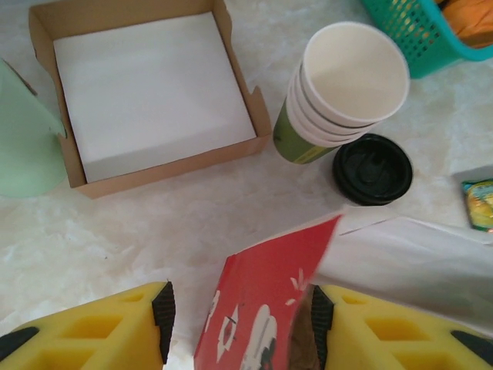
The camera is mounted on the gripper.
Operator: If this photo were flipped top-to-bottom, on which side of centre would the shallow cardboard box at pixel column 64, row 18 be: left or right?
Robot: left
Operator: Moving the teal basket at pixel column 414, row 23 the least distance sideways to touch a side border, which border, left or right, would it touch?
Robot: right
